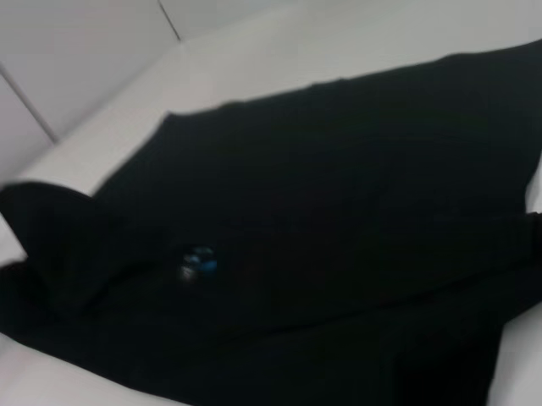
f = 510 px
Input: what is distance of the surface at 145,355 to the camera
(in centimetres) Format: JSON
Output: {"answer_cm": 36.5}
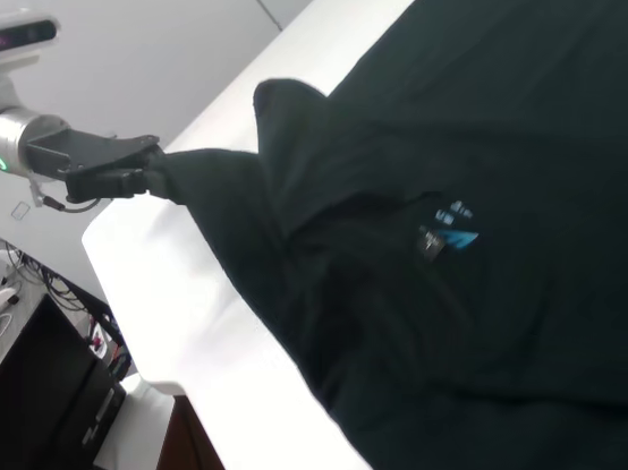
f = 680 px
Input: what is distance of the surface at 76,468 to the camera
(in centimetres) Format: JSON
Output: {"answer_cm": 84.9}
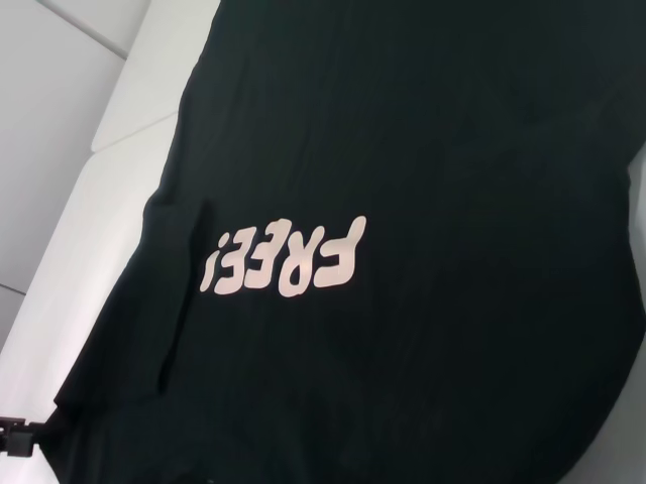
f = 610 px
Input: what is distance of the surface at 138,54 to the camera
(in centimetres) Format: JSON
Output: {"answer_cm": 89.0}
